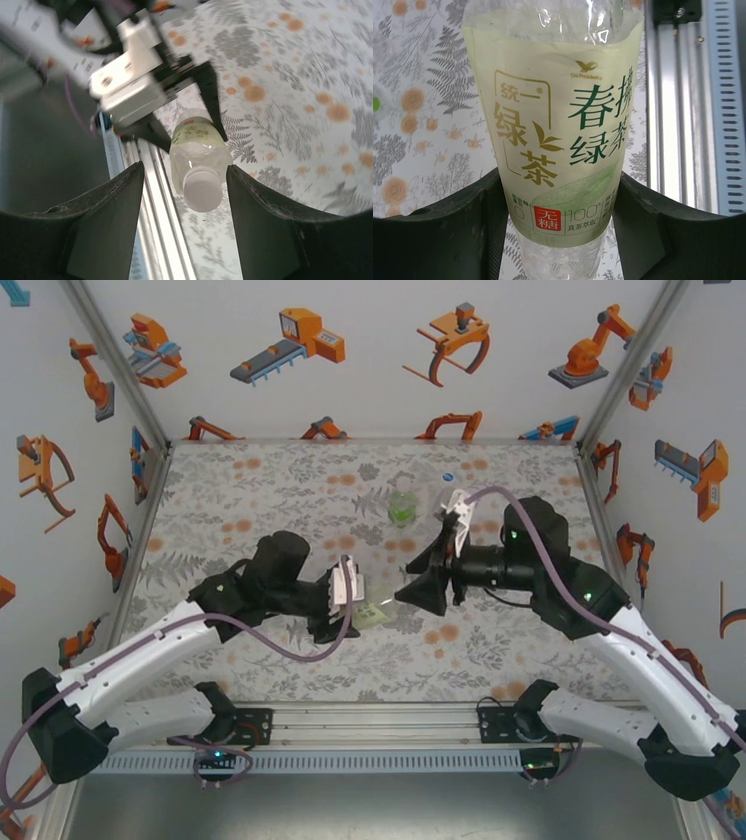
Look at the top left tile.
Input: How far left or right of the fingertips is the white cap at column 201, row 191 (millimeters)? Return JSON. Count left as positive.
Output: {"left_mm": -12}
